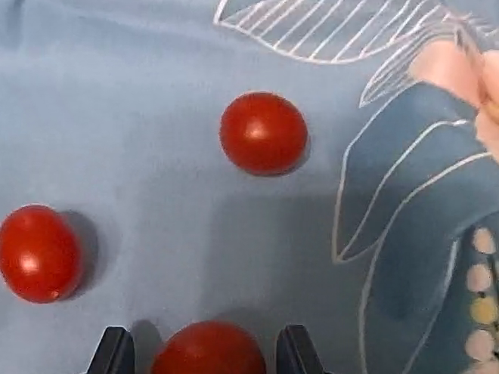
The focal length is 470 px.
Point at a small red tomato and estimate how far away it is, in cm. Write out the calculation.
Position in the image: (264, 132)
Edge pixels: (219, 134), (307, 134)
Span in the image = 307 - 219 = 88 px
Physical span ≈ 2.9 cm
Distance from the camera = focal length * physical span / span in the image = 470 * 2.9 / 88 = 15.5 cm
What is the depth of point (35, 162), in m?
0.159
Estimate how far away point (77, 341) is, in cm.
12.9
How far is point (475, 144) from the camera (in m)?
0.126
